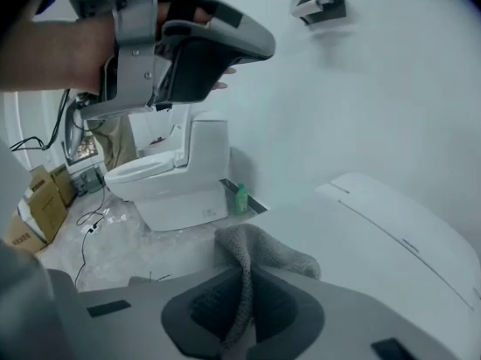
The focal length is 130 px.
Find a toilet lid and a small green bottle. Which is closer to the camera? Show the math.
Toilet lid: pixel (151, 165), depth ≈ 58.9 cm
Small green bottle: pixel (242, 193), depth ≈ 89.7 cm
Compare the depths: 58.9 < 89.7
Answer: toilet lid
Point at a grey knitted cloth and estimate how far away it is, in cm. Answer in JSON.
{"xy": [262, 247], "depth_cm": 11.0}
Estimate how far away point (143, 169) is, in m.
0.554
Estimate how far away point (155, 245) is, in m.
0.698
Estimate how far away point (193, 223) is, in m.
0.846
